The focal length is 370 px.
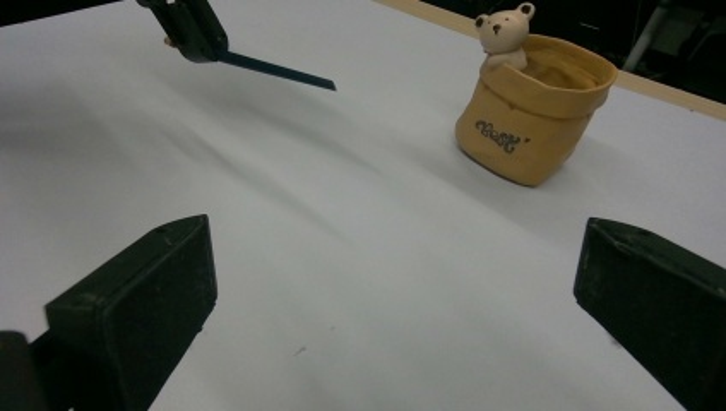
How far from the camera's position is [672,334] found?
0.067 metres

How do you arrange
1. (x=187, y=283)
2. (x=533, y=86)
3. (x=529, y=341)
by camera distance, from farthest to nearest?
1. (x=533, y=86)
2. (x=529, y=341)
3. (x=187, y=283)

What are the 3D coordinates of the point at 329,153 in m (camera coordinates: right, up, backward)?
(-0.025, 0.039, -0.285)

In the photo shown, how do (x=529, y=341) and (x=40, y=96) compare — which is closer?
(x=529, y=341)

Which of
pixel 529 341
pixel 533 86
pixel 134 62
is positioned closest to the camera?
pixel 529 341

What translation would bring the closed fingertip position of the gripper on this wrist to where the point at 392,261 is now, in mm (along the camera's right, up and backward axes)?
(9, -26, -106)

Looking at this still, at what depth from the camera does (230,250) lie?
22.1 cm

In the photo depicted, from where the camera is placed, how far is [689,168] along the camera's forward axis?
0.279 m

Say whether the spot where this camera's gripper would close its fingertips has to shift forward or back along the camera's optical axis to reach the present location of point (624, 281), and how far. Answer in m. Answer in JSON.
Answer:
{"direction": "back", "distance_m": 0.036}

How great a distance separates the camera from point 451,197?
255 millimetres

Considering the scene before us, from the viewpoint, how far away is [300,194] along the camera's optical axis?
0.255 meters

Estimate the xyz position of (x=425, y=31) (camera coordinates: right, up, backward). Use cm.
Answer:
(7.6, 20.8, -44.5)

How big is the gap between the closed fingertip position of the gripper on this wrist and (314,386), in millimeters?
101

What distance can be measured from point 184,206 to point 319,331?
127mm

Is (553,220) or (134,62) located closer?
(553,220)

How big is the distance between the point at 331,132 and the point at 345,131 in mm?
11

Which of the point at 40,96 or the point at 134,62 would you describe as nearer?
the point at 40,96

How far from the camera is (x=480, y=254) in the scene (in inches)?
8.78

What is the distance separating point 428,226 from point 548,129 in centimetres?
9.4

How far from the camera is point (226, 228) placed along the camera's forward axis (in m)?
0.232

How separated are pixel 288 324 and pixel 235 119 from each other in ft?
0.639

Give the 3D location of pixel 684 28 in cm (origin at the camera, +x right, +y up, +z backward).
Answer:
(106.3, 58.4, -122.4)

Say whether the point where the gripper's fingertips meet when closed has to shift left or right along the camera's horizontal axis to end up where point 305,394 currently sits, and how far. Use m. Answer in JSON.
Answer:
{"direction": "left", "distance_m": 0.034}

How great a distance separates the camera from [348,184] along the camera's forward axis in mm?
262

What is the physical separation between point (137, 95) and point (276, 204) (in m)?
0.197

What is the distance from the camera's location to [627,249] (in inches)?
2.95

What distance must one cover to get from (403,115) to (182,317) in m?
0.277
